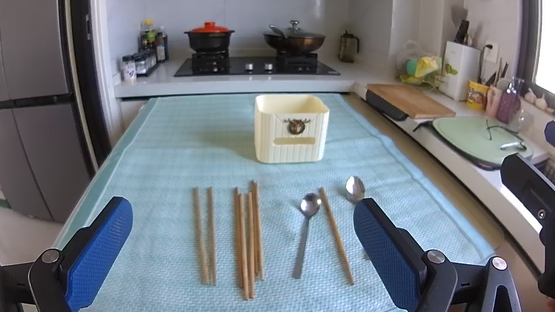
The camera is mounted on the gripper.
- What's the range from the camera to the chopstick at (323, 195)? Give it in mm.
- 490 millimetres
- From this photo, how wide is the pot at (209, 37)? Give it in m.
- 0.200 metres
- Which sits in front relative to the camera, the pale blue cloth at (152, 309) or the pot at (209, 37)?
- the pale blue cloth
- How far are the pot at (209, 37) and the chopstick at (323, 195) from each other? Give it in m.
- 0.939 metres
